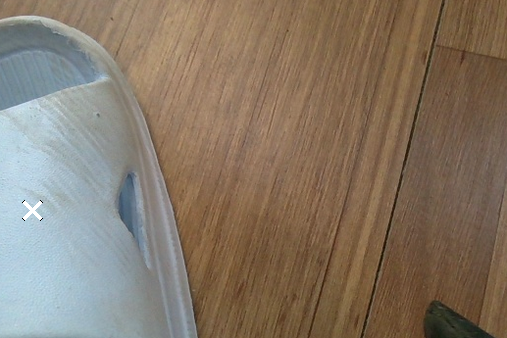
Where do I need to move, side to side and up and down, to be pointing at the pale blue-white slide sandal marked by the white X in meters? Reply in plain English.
Pointing the fingers straight at the pale blue-white slide sandal marked by the white X calls for a shift of 0.052 metres to the left and 0.030 metres up.
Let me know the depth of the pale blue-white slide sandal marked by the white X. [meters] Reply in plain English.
The distance between the lens and the pale blue-white slide sandal marked by the white X is 0.084 metres.
